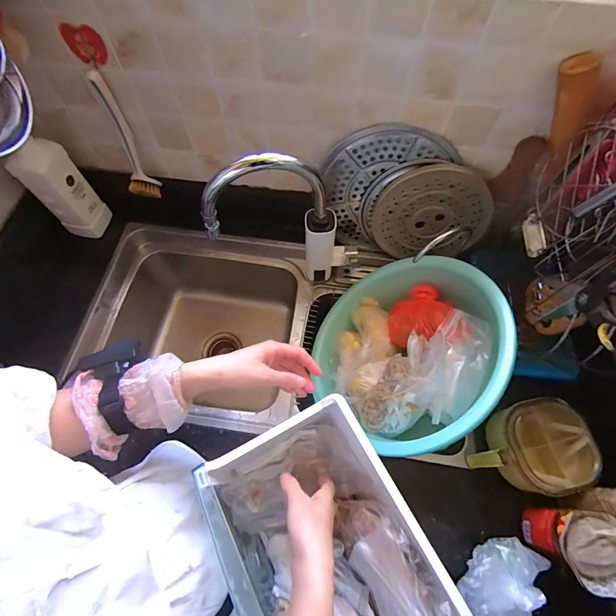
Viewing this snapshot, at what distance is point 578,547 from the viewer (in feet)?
1.446

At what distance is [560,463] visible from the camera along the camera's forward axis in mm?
562

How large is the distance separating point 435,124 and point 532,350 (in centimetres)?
46.2

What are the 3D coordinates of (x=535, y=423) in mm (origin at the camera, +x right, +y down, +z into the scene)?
(403, 205, 615)

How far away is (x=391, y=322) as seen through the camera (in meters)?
0.729

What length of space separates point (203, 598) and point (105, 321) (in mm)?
595

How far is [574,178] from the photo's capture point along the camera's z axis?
49.6 centimetres

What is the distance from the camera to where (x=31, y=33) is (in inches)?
19.68

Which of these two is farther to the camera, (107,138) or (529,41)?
(107,138)

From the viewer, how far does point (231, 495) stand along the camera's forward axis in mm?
510

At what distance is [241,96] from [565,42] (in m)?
0.450

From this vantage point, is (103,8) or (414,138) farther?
(414,138)

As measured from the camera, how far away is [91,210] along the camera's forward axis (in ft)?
2.518

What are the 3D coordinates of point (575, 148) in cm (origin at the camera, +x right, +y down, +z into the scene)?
(38.0, -22.7, 49.3)

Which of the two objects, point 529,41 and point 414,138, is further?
point 414,138

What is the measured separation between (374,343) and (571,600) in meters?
0.484

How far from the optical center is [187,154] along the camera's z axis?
0.693m

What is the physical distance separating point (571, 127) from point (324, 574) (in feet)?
2.119

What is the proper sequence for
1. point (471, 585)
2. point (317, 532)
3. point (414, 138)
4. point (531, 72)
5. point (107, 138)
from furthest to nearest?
point (107, 138), point (414, 138), point (531, 72), point (471, 585), point (317, 532)

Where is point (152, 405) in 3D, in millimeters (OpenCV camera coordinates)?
(-184, 115, 409)

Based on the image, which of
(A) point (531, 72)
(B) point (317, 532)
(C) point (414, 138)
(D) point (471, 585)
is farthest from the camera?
(C) point (414, 138)

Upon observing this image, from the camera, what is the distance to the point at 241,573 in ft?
1.230

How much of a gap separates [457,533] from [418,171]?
24.66 inches
